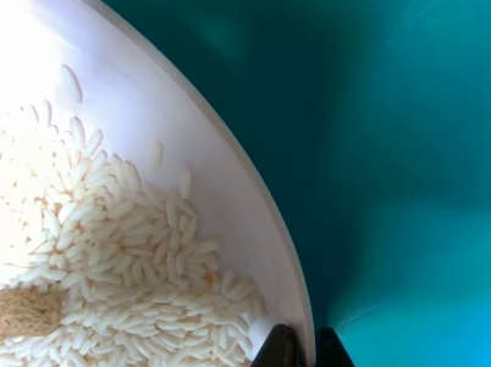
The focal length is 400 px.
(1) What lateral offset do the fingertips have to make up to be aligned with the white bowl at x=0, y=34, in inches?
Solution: To line the gripper up with the white bowl at x=0, y=34, it needs to move 2.3 in left.
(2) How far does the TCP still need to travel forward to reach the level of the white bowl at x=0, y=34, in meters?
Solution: The gripper's remaining advance to be level with the white bowl at x=0, y=34 is 0.014 m.
